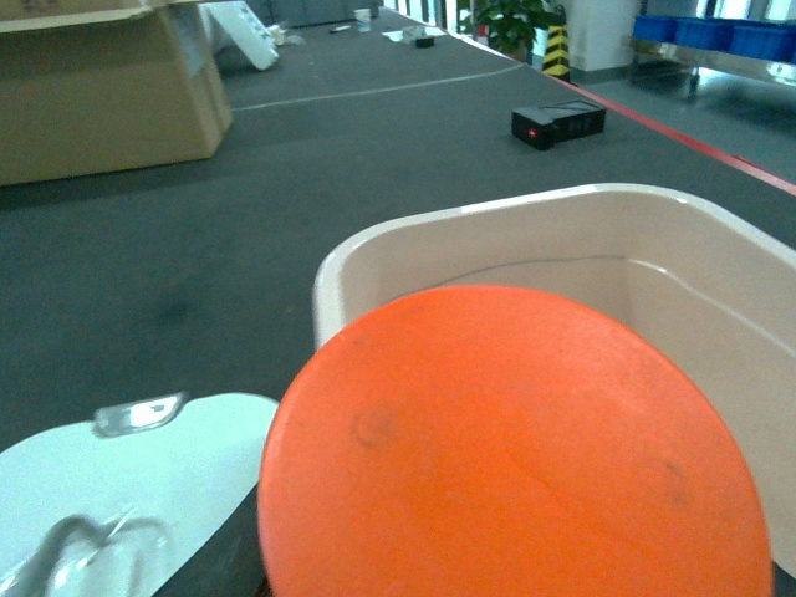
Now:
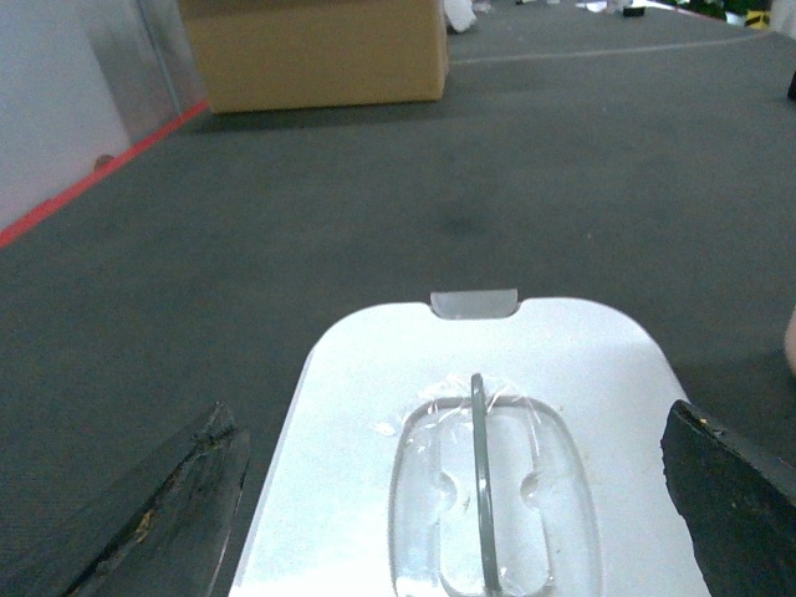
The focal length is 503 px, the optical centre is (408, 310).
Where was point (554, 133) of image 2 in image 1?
[304, 190]
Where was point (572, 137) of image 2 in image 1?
[319, 193]
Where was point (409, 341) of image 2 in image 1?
[54, 472]
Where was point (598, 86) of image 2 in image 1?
[365, 130]
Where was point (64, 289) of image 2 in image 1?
out of view
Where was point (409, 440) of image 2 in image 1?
out of view
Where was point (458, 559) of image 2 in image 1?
out of view
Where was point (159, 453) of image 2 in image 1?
on the gripper
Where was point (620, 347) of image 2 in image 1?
[250, 444]
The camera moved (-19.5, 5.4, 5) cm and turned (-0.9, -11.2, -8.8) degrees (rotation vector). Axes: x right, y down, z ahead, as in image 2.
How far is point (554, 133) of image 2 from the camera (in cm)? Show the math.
Match in image 1: (304, 190)
Lens distortion: small
With the camera's turn undone = (304, 190) rotated by (0.9, 11.2, 8.8) degrees = (423, 177)
Shift in x = 423 - 554 = -131 px
Pixels from centre = 423 - 408 = 15 px
Depth = (focal length * move right - pixels from centre * move ahead) / shift = (503 * (-19.5) - 15 * 5) / (-131) = (-9808.5 - 75) / (-131) = -9883.5 / (-131) = 75.4 cm
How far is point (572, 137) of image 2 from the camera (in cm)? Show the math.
Match in image 1: (319, 193)
Lens distortion: small
With the camera's turn undone = (319, 193) rotated by (0.9, 11.2, 8.8) degrees = (437, 181)
Shift in x = 437 - 572 = -135 px
Pixels from centre = 437 - 408 = 29 px
Depth = (focal length * move right - pixels from centre * move ahead) / shift = (503 * (-19.5) - 29 * 5) / (-135) = (-9808.5 - 145) / (-135) = -9953.5 / (-135) = 73.7 cm
